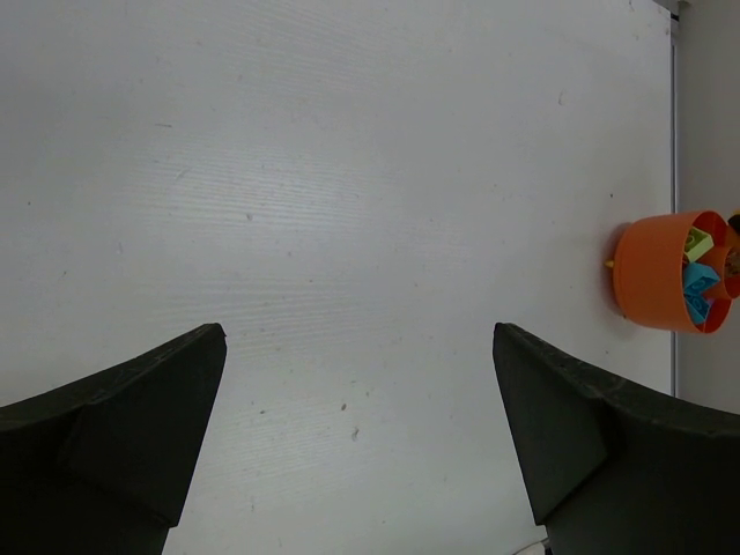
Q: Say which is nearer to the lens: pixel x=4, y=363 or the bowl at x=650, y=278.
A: Pixel x=4, y=363 is closest.
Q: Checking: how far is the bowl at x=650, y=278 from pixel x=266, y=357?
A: It comes to 45cm.
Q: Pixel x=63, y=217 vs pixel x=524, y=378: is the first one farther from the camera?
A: Yes
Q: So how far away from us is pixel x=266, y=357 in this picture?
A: I'd estimate 35cm.
